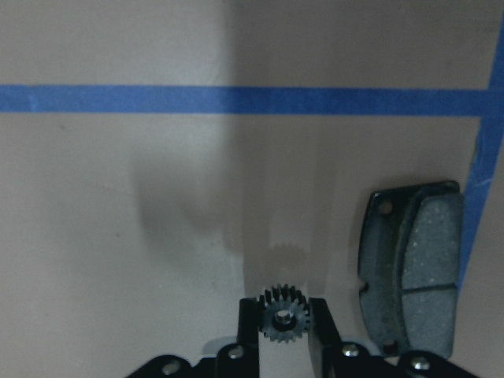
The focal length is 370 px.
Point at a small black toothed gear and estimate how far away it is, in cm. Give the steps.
Position in the image: (284, 307)
Opposite edges: (281, 285), (287, 342)
Apparent size = √((287 − 281)² + (342 − 285)²) = 57 px
True size ≈ 2.4 cm
Distance = focal length × true size / apparent size = 370 × 2.4 / 57 = 15.6 cm
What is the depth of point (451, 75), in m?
0.146
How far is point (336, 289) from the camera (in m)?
0.190
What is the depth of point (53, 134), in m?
0.152
